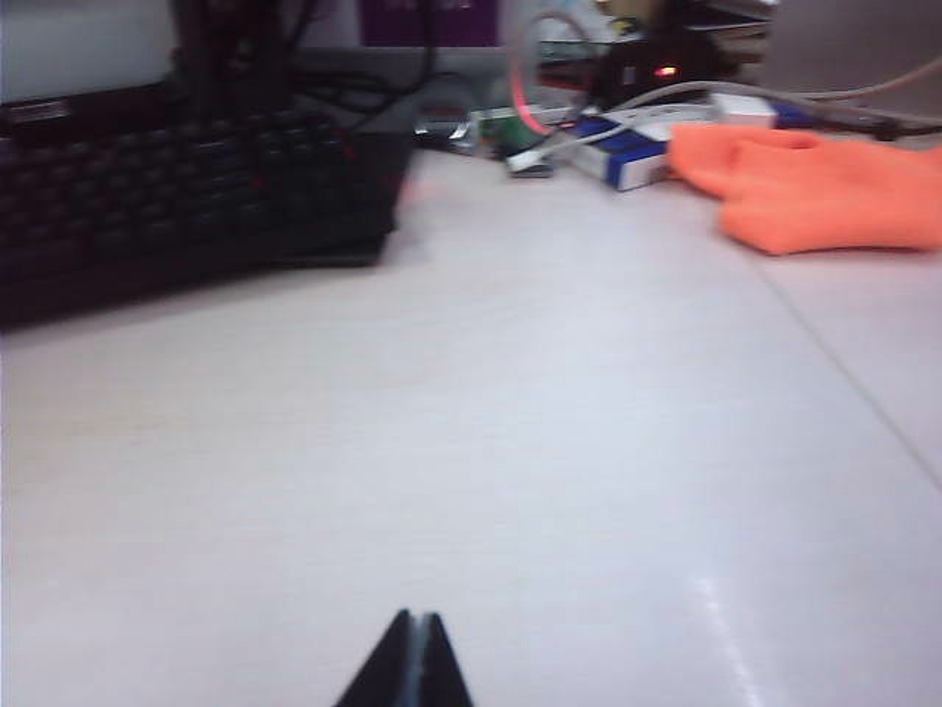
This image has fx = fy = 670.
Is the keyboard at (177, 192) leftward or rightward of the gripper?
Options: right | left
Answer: left
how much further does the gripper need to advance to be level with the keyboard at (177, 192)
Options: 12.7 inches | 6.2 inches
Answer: 12.7 inches
